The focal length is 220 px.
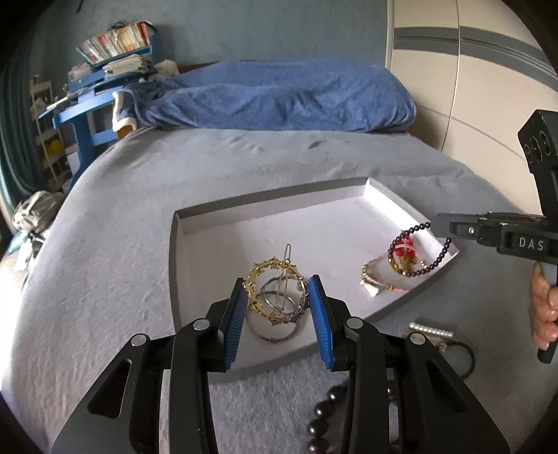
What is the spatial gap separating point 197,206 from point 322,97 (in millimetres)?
862

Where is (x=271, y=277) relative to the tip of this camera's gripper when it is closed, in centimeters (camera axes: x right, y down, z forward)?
(-0.7, 1.1, 7.7)

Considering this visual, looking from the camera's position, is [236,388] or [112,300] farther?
[112,300]

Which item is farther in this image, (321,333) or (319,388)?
(319,388)

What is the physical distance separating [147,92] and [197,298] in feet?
3.305

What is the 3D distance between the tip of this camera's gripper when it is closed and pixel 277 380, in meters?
0.075

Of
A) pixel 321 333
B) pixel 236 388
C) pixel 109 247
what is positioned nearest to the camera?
pixel 321 333

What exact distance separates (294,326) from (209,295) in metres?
0.083

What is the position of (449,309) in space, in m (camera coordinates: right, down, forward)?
(0.187, 0.086, 0.169)

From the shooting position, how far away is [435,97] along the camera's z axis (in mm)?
1022

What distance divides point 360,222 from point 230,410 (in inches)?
10.36

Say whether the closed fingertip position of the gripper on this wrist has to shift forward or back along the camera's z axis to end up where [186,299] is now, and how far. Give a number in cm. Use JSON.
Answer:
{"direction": "forward", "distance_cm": 4.0}

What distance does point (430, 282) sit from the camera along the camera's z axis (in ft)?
0.586

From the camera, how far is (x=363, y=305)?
0.183m

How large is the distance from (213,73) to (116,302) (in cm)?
111.9

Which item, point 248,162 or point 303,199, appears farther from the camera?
point 248,162

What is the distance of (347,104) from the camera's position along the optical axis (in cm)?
78.9

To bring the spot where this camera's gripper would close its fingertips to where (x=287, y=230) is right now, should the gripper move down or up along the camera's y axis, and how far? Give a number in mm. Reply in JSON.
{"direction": "up", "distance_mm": 35}

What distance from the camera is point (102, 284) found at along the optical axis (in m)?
0.177

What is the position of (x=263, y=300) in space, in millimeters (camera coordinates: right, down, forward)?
(-14, 62, 186)

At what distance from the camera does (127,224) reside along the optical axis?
264 millimetres

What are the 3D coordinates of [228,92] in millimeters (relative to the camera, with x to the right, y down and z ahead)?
(-209, -580, 748)

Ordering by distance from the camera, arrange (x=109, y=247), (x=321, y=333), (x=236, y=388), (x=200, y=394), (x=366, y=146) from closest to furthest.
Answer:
(x=200, y=394) < (x=321, y=333) < (x=236, y=388) < (x=109, y=247) < (x=366, y=146)

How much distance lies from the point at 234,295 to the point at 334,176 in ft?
1.195

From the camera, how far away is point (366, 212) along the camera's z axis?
0.983 feet

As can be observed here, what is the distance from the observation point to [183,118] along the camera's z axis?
2.328ft

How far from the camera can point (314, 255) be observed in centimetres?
23.3
